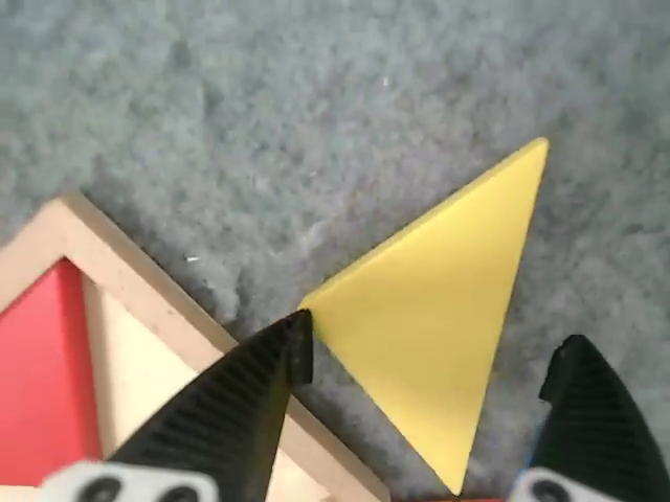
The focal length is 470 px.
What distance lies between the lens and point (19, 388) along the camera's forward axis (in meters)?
0.121

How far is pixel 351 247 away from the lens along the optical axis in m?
0.118

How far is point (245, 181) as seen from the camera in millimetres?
113

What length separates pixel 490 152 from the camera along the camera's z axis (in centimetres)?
11.1

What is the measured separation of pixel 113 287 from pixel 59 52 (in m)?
0.053

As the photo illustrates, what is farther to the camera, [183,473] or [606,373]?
[606,373]

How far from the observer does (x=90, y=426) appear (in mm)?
130

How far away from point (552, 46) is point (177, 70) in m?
0.082

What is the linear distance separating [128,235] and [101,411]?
0.053 m

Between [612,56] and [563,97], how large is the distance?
13mm

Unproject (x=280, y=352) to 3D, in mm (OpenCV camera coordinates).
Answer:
(-15, 23, 107)

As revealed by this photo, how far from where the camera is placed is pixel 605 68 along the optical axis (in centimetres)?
10.5

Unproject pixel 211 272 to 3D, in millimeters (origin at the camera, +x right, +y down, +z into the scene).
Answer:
(-34, 5, 120)

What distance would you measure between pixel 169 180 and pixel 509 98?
0.081m

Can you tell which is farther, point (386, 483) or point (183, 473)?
point (386, 483)

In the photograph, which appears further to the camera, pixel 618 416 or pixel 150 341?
pixel 150 341

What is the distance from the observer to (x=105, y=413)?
0.132m

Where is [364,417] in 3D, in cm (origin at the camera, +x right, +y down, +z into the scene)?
(0.6, 4.8, 13.6)

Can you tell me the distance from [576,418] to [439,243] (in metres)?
0.044

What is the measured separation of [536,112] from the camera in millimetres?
108

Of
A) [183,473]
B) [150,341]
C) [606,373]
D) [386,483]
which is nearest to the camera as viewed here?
[183,473]

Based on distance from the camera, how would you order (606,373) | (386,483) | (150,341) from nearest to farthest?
(606,373) < (150,341) < (386,483)

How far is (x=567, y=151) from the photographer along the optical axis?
111 mm
